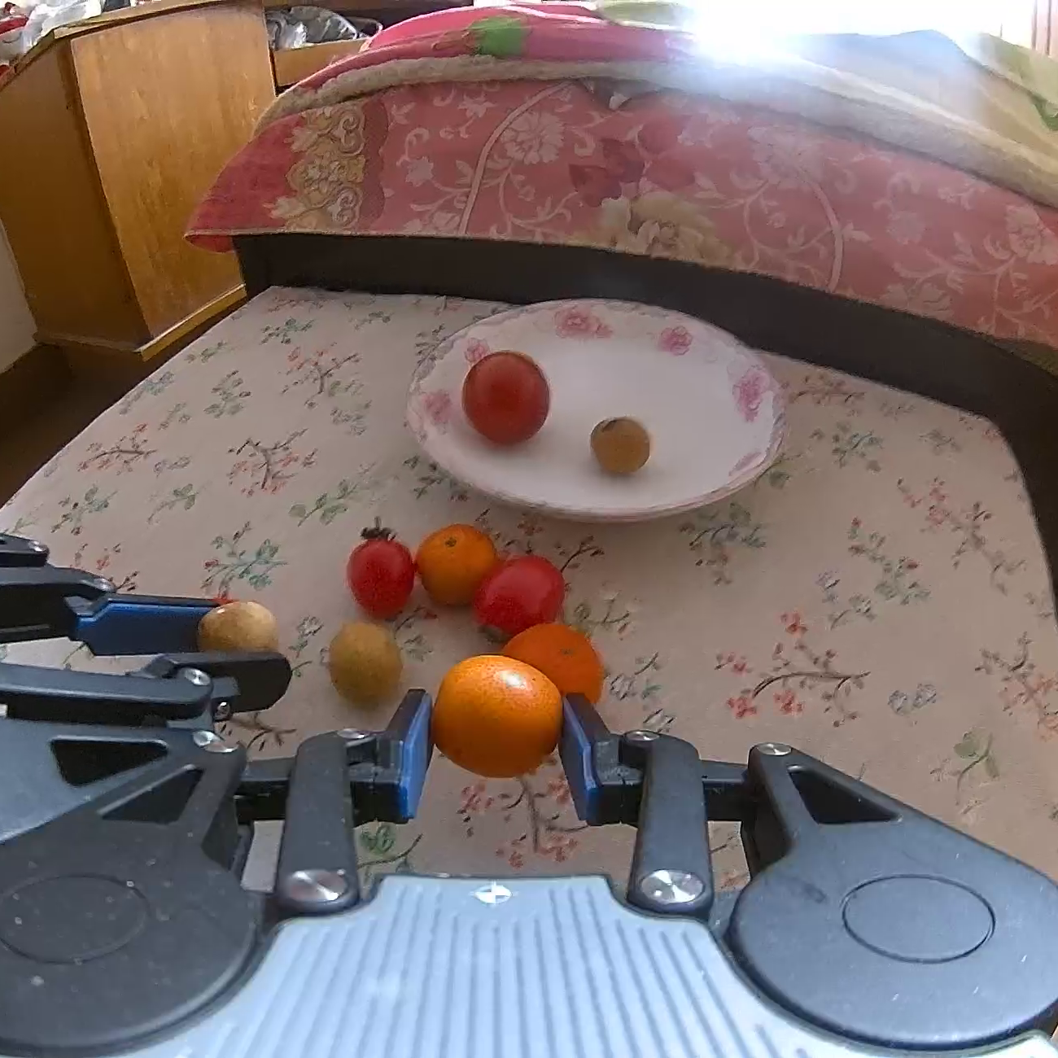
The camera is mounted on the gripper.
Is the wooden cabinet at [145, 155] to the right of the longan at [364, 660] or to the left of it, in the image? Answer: left
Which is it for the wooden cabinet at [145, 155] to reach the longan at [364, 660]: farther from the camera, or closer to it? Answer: closer
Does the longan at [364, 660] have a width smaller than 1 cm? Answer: nope
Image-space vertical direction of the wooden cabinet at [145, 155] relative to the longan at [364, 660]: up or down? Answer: up
